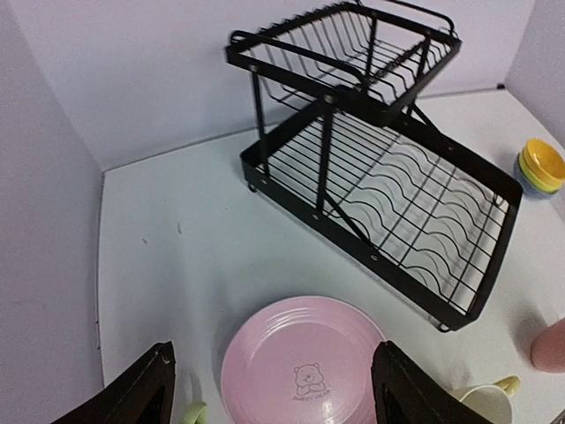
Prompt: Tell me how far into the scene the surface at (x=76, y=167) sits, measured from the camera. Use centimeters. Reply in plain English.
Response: The distance between the lens and the surface at (x=76, y=167) is 46.0 centimetres.

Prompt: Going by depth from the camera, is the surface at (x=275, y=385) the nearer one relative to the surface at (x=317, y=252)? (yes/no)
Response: Yes

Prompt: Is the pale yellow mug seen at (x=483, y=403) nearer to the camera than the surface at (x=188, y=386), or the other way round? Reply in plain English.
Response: Of the surface at (x=188, y=386) and the pale yellow mug seen at (x=483, y=403), the shallower in depth is the pale yellow mug seen at (x=483, y=403).

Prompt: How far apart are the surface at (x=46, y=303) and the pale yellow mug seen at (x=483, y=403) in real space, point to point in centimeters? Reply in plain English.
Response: The surface at (x=46, y=303) and the pale yellow mug seen at (x=483, y=403) are 53.6 centimetres apart.

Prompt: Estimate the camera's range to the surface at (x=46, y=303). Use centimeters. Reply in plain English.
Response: Measured from the camera, the surface at (x=46, y=303) is 29.0 centimetres away.

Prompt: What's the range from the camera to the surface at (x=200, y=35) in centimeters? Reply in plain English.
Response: From the viewpoint of this photo, the surface at (x=200, y=35) is 43.1 centimetres away.

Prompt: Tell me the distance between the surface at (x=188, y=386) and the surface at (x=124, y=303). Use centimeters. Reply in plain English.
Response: In the real scene, the surface at (x=188, y=386) and the surface at (x=124, y=303) are separated by 15.9 centimetres, point to point.

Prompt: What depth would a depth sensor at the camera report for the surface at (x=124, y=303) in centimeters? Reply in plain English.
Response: From the viewpoint of this photo, the surface at (x=124, y=303) is 40.0 centimetres away.

